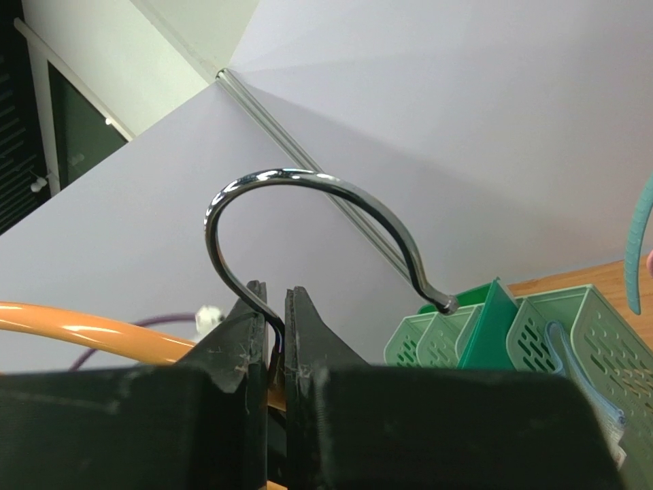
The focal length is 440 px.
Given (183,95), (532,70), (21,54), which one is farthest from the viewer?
(21,54)

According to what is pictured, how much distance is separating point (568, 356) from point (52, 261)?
951 millimetres

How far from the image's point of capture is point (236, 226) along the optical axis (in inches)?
44.89

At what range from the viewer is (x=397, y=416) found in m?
0.033

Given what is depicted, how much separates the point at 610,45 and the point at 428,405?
87.6 cm

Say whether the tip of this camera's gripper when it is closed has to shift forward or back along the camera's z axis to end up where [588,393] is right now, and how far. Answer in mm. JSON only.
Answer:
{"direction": "forward", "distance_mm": 324}

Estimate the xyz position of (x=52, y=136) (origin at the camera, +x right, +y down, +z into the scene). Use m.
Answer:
(-1.798, -0.713, 2.686)

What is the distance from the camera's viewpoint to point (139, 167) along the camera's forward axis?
1.050 m

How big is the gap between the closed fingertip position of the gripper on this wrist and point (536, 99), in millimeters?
844

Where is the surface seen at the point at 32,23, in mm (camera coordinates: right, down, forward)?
(-1383, -1046, 1908)

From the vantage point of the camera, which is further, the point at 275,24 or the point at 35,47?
the point at 35,47

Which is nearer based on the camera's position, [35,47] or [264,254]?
[264,254]

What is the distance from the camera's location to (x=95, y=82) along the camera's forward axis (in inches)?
75.86

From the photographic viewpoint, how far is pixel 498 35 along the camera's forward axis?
0.800m

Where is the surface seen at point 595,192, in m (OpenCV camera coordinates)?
(0.512, -0.100, 0.894)

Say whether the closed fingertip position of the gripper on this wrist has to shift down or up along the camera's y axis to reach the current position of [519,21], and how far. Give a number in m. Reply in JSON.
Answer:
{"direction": "up", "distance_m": 0.392}

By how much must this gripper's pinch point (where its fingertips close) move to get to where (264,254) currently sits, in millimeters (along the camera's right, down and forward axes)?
(-150, 8, 1013)

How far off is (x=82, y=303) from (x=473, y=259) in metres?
0.965

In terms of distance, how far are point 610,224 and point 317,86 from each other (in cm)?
70.2

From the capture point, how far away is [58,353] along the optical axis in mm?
863

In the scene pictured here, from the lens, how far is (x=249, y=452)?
6.0 centimetres

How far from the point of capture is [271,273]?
115.5cm

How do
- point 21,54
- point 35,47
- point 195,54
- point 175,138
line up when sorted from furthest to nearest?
1. point 21,54
2. point 35,47
3. point 195,54
4. point 175,138

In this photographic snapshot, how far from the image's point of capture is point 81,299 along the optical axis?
35.77 inches

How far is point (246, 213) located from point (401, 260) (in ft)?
1.625

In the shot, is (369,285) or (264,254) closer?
(264,254)

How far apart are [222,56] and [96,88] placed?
906 millimetres
